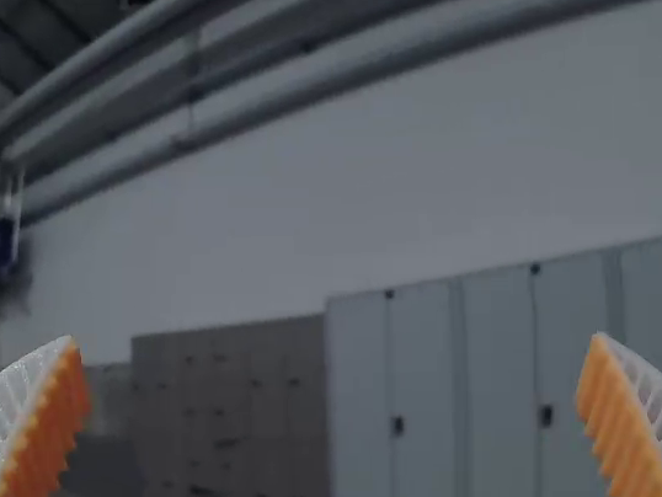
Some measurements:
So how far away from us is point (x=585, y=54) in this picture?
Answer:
It's 280.1 centimeters away.
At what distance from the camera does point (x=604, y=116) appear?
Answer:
It's roughly 271.2 centimeters from the lens.
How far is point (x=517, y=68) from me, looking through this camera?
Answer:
302.6 centimeters from the camera.
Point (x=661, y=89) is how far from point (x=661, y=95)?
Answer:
roughly 2.9 centimeters
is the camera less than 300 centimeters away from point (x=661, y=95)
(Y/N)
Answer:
Y
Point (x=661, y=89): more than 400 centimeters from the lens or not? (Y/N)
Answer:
N
